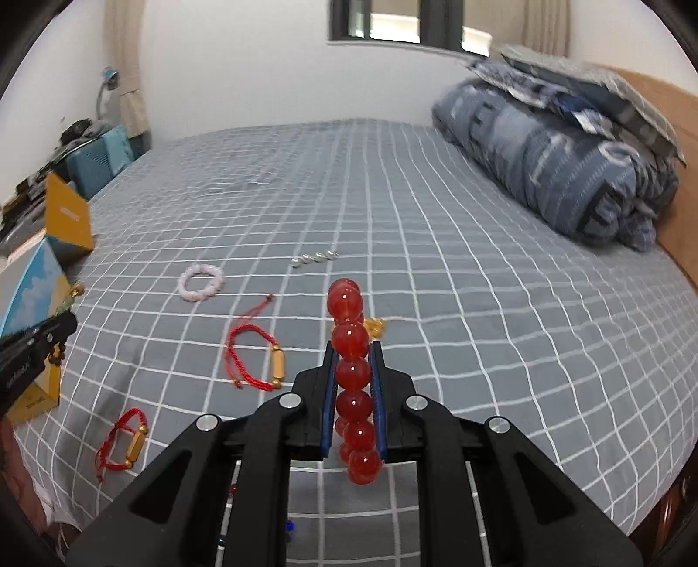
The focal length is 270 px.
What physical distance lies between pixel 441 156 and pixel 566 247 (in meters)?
0.549

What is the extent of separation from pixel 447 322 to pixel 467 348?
37 millimetres

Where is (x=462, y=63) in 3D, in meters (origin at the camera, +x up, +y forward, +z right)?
(0.812, 0.682, 0.390)

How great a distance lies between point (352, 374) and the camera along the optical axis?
0.097 m

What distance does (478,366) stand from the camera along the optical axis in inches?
8.89

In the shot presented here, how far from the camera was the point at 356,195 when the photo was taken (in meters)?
0.546

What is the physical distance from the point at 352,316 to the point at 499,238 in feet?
1.284

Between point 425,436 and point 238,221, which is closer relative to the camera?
point 425,436

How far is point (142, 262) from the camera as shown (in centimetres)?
33.8

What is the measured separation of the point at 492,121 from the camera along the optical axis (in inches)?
23.10

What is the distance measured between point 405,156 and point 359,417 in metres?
0.840

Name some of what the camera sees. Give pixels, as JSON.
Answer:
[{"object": "red bead bracelet", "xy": [351, 374]}]

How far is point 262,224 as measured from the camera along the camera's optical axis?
431 mm

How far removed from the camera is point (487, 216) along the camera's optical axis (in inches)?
18.97

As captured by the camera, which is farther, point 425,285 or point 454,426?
point 425,285

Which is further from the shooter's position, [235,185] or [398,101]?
[398,101]

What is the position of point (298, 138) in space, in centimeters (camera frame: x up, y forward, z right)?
(55.5, 89.6, -22.0)

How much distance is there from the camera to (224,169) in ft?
2.357
